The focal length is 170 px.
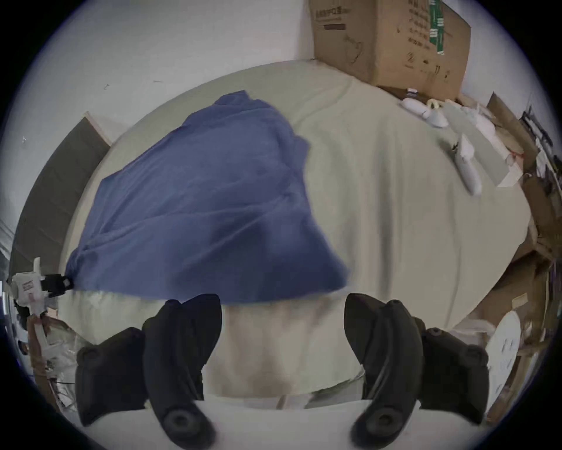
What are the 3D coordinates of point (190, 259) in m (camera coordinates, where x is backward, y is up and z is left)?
(-0.175, -0.040, 0.106)

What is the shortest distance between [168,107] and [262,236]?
2.891 feet

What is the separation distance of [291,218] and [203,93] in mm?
703

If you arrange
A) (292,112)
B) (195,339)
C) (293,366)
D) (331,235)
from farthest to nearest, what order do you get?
(292,112) → (331,235) → (293,366) → (195,339)

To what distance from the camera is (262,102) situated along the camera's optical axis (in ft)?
1.067

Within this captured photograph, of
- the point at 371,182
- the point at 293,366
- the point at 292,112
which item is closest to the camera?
the point at 293,366

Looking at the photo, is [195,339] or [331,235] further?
[331,235]

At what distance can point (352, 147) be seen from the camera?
22.0 cm

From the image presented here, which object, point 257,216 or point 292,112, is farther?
point 292,112

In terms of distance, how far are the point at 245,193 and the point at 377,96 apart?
1.439 feet

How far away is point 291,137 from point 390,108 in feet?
0.925

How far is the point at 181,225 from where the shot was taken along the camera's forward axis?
0.199 metres

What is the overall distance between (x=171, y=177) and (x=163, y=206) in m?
0.065

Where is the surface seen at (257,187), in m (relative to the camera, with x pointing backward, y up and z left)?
(-0.207, 0.048, 0.030)

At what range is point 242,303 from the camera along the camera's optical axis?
14.9 centimetres

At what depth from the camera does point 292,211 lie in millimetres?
184

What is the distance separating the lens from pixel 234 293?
15.5 cm

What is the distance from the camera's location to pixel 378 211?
0.554ft

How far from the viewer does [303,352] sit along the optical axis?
122mm

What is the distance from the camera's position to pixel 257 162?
0.228 meters

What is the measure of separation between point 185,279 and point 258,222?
11.2 cm

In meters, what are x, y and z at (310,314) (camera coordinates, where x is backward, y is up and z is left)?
(-0.137, -0.082, -0.027)
